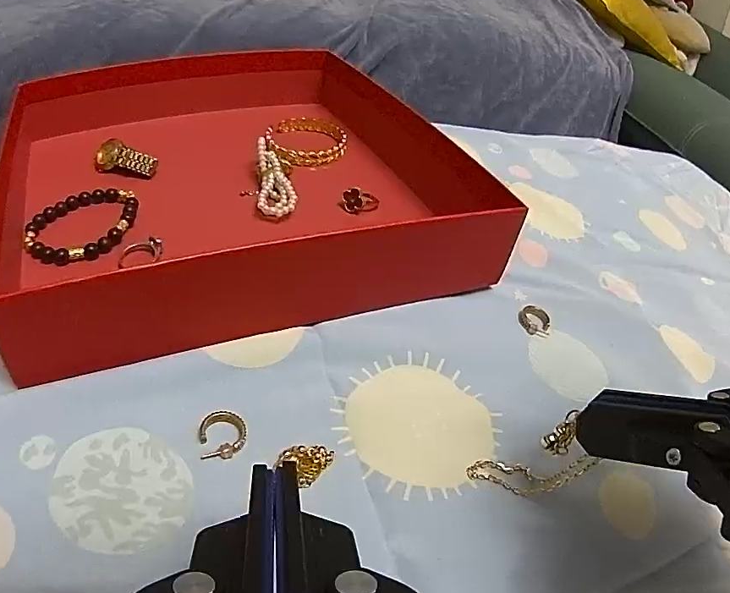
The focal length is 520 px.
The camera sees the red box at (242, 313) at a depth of twenty-one centimetres.
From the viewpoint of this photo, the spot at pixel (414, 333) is twenty-four centimetres away.
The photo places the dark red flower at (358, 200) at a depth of thirty centimetres.
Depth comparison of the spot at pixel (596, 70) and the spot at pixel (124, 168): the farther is the spot at pixel (596, 70).
